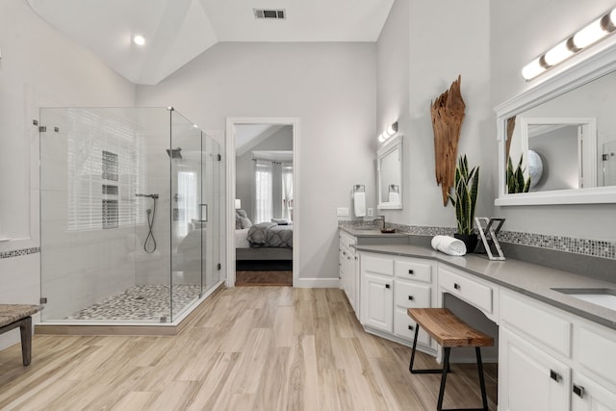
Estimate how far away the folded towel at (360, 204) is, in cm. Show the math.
Edges: (359, 191), (360, 217)
Real span ≈ 33.5 cm
Span in the image = √((360 - 359)² + (217 - 191)²) = 26 px
Focal length ≈ 310 px
Distance from the camera = focal length × real span / span in the image = 310 × 33.5 / 26 = 399.4 cm
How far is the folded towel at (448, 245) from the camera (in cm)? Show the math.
Edges: (431, 240), (466, 250)
Real span ≈ 26.6 cm
Span in the image = √((466 - 431)² + (250 - 240)²) = 36 px
Distance from the camera = focal length × real span / span in the image = 310 × 26.6 / 36 = 229.1 cm
